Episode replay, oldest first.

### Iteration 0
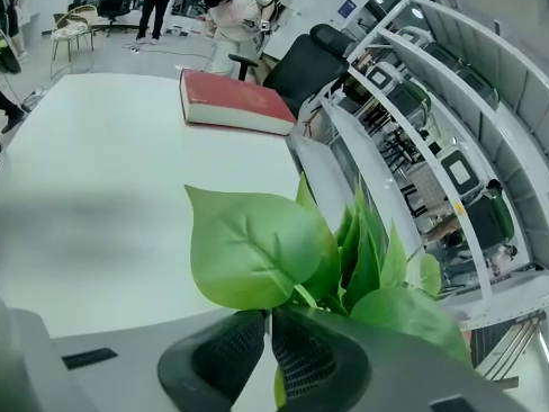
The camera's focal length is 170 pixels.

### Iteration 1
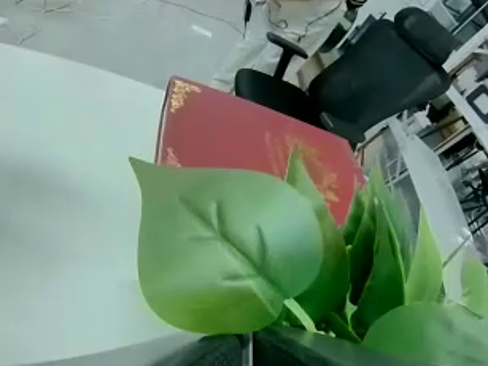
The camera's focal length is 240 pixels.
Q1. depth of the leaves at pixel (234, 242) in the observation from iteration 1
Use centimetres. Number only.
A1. 9.3

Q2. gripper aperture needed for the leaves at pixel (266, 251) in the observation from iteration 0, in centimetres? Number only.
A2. 7.5

